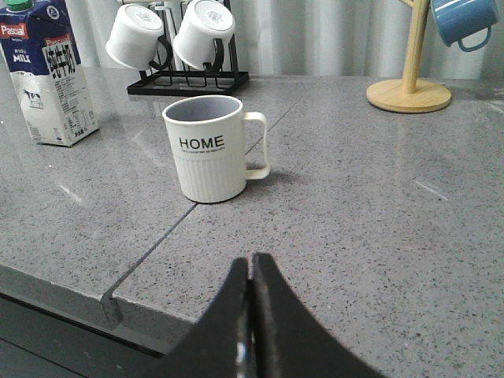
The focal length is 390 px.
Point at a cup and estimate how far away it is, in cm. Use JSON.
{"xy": [205, 129], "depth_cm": 37.2}
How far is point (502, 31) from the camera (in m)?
0.650
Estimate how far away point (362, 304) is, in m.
0.288
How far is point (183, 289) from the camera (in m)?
0.316
